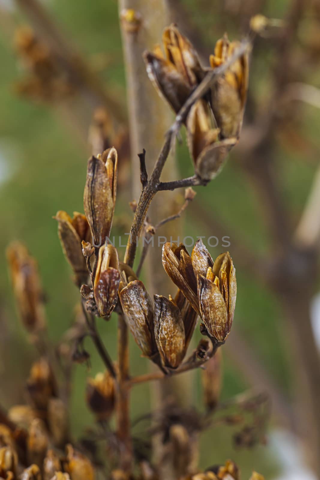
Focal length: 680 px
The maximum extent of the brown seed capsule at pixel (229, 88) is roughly 1.4 cm.
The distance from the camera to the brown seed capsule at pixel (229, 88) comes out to 9.1 cm.
